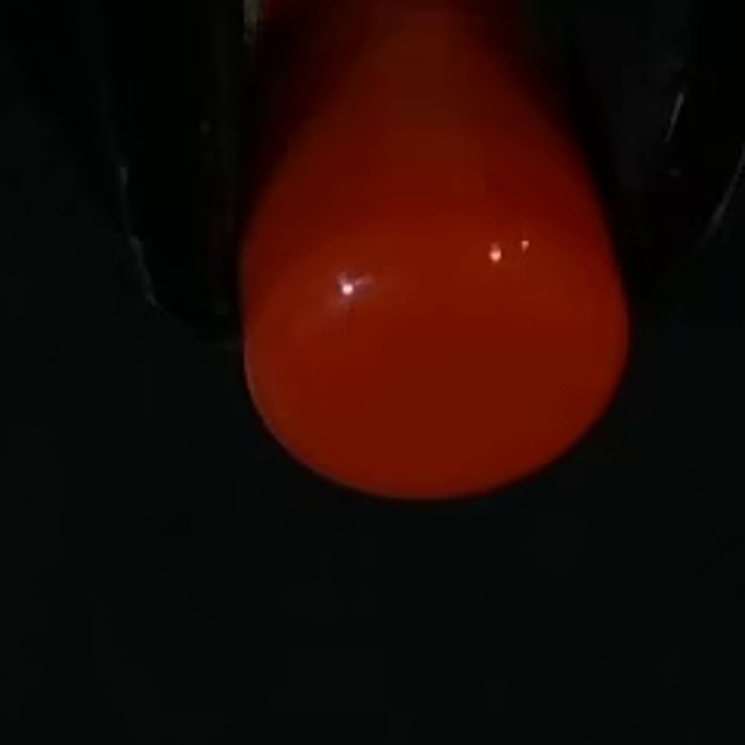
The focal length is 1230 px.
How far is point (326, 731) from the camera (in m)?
0.693
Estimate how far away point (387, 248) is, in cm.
7.0
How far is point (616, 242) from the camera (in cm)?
7.5
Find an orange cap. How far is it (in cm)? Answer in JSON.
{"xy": [428, 270], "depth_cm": 7.0}
